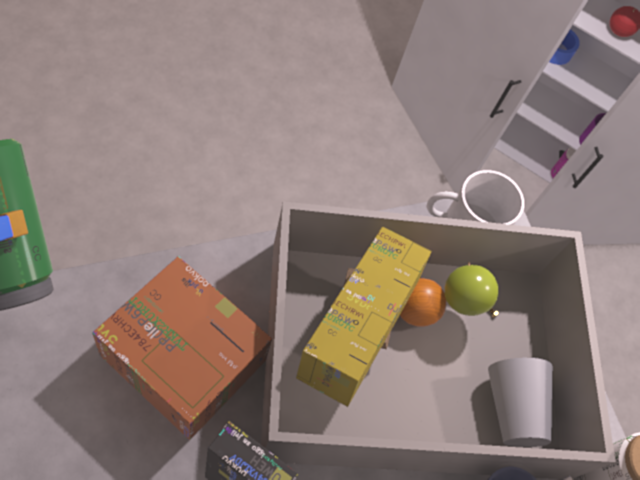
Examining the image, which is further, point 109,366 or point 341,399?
point 109,366

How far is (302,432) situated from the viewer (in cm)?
93.6

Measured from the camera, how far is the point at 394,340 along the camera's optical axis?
1.012 meters

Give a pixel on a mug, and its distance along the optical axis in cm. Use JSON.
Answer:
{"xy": [483, 200], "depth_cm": 111.5}

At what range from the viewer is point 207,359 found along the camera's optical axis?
876 millimetres

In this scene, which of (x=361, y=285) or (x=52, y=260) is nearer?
(x=361, y=285)

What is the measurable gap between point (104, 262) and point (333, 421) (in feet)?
1.212

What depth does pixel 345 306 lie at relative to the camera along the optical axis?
86.2cm

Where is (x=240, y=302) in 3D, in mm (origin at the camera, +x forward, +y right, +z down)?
(1006, -107, 84)

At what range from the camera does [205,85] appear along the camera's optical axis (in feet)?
7.537

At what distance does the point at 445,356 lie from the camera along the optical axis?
1.013m

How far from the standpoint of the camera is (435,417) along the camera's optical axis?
3.188ft

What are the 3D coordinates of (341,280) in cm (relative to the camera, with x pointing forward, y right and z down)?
(104.1, 3.0, 5.6)

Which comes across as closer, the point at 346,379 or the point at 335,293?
the point at 346,379

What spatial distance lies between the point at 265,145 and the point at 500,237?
132.7 centimetres

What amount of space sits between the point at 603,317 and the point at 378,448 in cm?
150.8

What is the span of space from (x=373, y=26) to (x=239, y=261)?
66.35 inches

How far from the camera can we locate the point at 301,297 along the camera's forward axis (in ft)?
3.346
